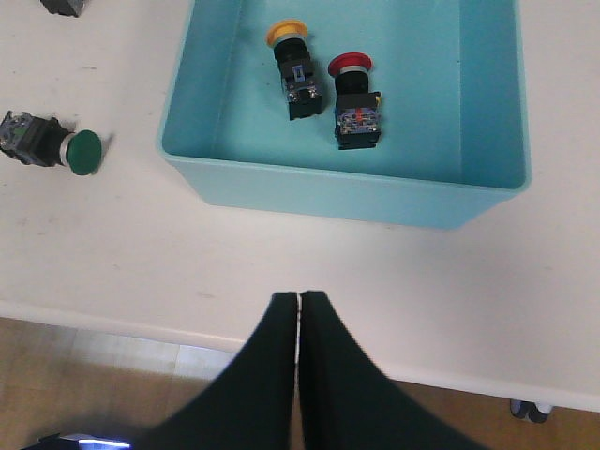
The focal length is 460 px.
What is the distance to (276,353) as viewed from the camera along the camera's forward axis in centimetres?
8.4

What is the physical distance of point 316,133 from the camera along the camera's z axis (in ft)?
1.325

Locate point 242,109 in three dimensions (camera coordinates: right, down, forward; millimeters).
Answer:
(-55, -95, 412)

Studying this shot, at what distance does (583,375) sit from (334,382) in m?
0.347

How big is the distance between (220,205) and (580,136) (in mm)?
322

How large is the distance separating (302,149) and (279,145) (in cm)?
2.0

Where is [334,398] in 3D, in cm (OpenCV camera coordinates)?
(0.5, 2.8, 6.9)

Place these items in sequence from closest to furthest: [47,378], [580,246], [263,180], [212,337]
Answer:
[263,180] → [212,337] → [580,246] → [47,378]

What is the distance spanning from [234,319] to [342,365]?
0.285 meters

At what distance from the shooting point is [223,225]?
1.242ft

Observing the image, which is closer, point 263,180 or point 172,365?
point 263,180

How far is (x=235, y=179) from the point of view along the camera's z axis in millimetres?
311

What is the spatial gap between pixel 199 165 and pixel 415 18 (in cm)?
28.2

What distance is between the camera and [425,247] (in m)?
0.373

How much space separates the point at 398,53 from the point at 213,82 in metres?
0.175

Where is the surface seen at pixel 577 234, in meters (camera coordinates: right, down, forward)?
(0.224, 0.016, 0.379)

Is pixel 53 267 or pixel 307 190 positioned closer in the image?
pixel 307 190

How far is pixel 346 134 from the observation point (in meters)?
0.374

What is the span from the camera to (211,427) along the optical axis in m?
0.061

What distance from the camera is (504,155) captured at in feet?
1.022

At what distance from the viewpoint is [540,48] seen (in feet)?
1.448

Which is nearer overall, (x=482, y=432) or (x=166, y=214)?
(x=166, y=214)

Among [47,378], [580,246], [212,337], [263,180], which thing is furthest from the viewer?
[47,378]
